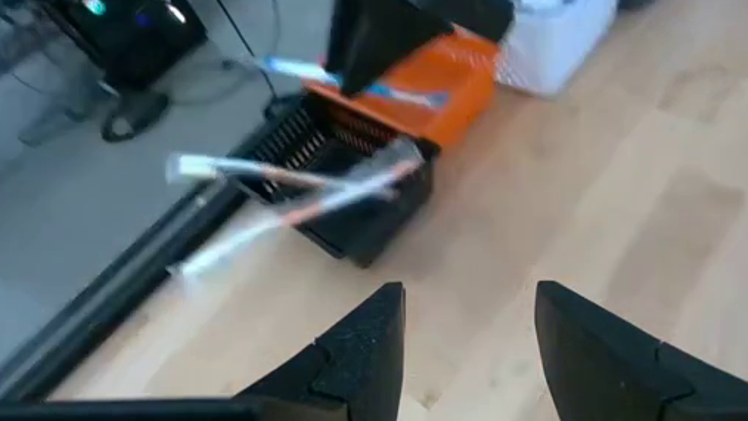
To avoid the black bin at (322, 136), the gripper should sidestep right.
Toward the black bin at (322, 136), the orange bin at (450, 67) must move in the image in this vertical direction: down.
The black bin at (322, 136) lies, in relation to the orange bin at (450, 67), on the left side of it in the image.
